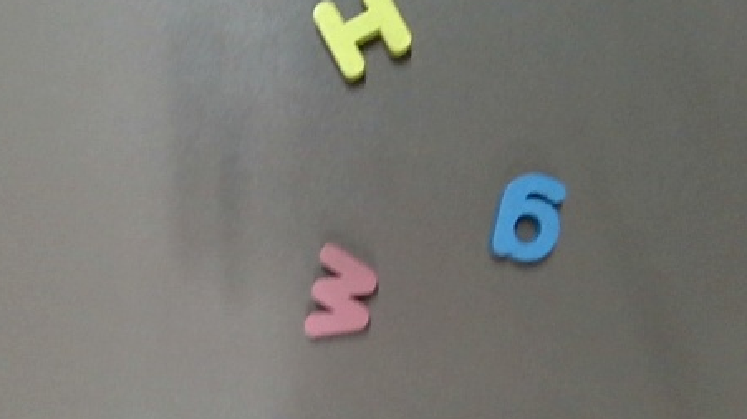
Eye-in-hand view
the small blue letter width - 24 millimetres
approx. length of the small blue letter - 34 millimetres
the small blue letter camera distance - 248 millimetres
